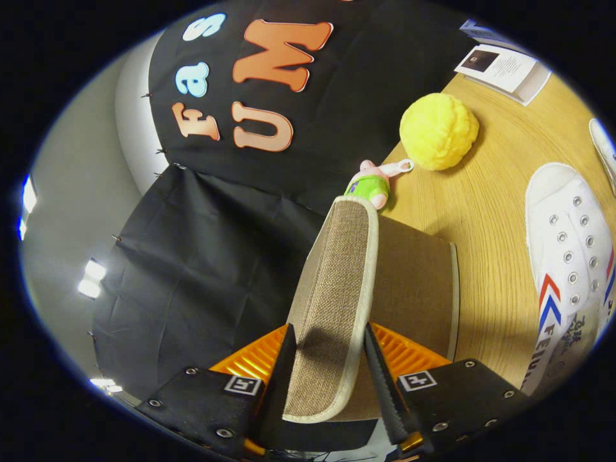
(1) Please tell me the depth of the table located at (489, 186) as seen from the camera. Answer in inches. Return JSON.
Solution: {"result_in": 8.0}
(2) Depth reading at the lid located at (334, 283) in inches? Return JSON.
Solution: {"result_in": 5.5}
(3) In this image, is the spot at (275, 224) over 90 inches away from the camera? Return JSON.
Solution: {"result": false}
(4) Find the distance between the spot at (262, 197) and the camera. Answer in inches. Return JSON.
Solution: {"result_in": 49.2}
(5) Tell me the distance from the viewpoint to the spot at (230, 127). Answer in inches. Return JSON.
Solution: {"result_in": 35.0}
